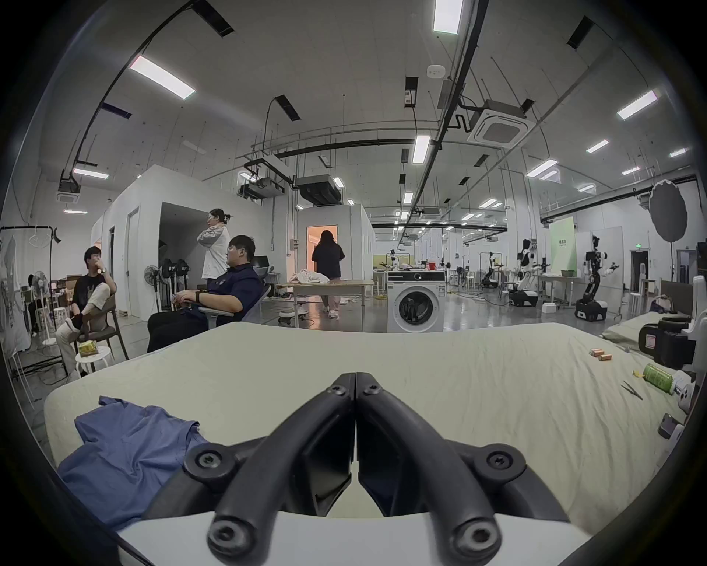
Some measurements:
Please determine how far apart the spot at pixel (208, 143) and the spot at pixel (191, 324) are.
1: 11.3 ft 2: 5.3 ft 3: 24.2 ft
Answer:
3
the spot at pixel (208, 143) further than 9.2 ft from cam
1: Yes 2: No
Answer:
1
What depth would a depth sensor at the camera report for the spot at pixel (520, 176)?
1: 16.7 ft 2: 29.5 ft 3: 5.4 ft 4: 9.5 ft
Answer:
1
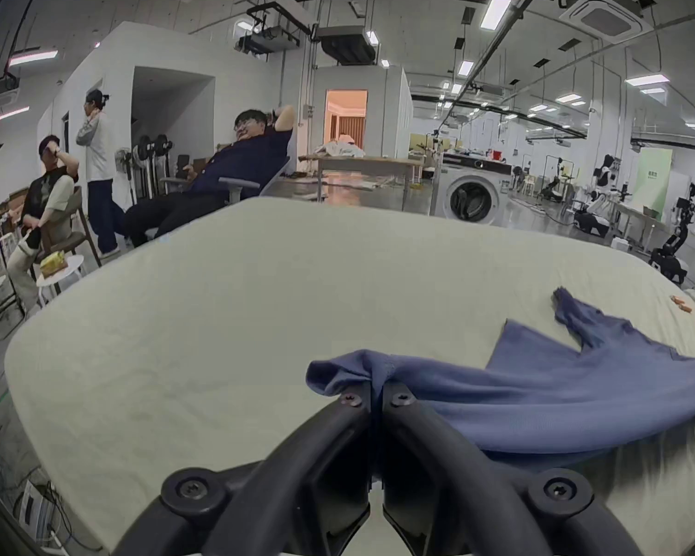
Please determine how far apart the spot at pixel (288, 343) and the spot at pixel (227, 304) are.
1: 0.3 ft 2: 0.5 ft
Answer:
2
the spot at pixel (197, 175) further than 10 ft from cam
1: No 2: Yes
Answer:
1
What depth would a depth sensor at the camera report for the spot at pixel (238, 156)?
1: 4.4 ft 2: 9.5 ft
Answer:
1
